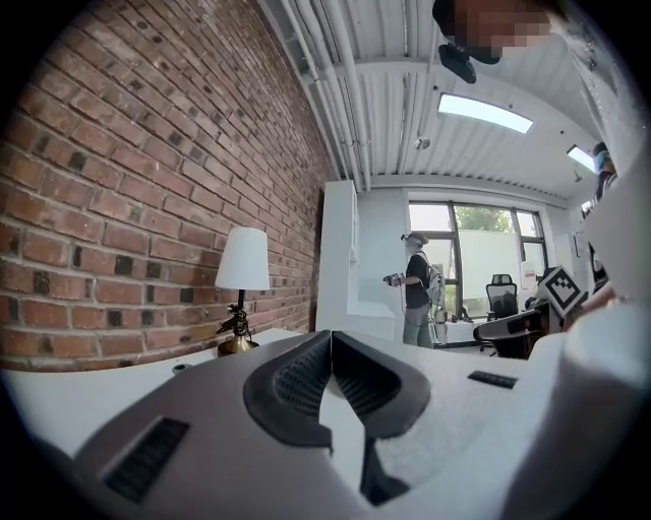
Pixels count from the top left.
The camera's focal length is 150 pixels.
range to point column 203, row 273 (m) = 0.39
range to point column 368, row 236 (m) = 2.35
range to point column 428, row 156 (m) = 1.86
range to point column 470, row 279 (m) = 2.16
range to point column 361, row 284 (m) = 2.24
